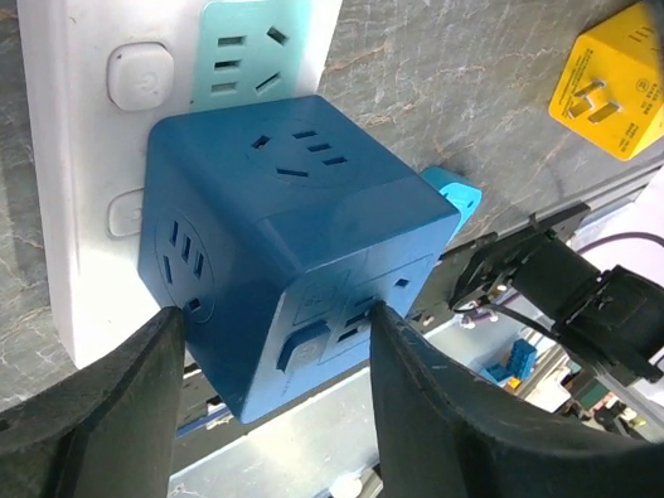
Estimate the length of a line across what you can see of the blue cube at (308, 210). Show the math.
True size ≈ 7.4 cm
Edges: (166, 304), (392, 155)
Apparent size = sqrt((392 - 166)^2 + (304 - 155)^2) = 271 px
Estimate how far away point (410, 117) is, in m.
0.26
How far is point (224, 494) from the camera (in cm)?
47.3
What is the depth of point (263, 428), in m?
0.42
